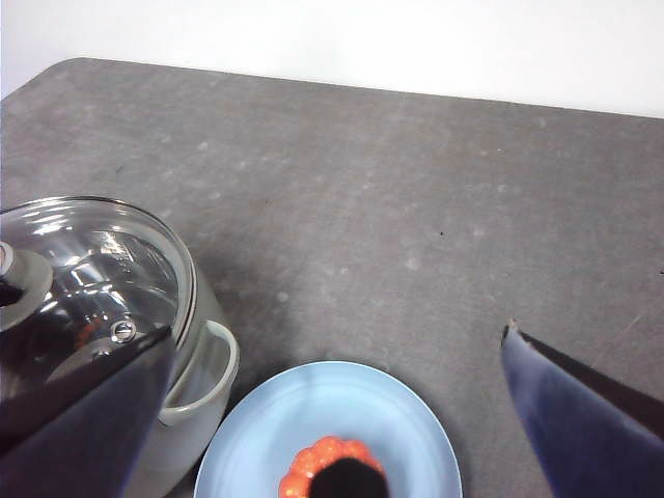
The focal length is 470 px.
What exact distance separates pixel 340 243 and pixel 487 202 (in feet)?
0.60

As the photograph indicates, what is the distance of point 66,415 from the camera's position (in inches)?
3.22

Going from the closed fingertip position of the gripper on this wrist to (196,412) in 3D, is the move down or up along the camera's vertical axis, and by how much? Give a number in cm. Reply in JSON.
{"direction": "down", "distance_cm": 7.9}

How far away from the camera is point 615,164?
0.59m

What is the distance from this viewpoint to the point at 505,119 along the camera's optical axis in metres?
0.67

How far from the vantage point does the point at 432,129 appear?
665mm

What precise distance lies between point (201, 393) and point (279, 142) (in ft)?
1.42

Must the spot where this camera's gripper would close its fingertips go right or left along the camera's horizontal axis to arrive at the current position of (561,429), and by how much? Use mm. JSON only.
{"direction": "right", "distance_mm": 48}

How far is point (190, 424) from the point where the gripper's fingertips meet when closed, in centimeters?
23.9

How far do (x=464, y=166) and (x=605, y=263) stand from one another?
0.20 m

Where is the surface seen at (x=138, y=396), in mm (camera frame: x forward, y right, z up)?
(105, -45, -33)

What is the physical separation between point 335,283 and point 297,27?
441 mm

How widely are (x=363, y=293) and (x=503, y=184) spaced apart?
236 mm

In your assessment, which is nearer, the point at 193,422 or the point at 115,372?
the point at 115,372

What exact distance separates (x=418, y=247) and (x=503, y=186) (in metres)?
0.15

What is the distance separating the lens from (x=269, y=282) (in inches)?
19.91

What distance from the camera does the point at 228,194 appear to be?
606 mm

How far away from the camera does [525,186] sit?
1.885ft

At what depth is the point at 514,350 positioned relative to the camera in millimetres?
122

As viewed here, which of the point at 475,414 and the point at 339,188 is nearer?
the point at 475,414

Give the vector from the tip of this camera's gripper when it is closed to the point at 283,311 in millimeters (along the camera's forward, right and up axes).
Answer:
(346, -58, -40)

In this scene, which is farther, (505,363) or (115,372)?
(505,363)

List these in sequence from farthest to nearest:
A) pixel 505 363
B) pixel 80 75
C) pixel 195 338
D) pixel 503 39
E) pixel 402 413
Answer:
pixel 80 75 → pixel 503 39 → pixel 402 413 → pixel 195 338 → pixel 505 363

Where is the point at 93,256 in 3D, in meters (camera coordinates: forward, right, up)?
(0.416, -0.218, -0.008)

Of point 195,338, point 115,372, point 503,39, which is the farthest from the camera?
point 503,39

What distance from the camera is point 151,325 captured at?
0.45m

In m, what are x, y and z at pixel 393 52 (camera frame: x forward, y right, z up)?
(0.703, 0.080, 0.293)
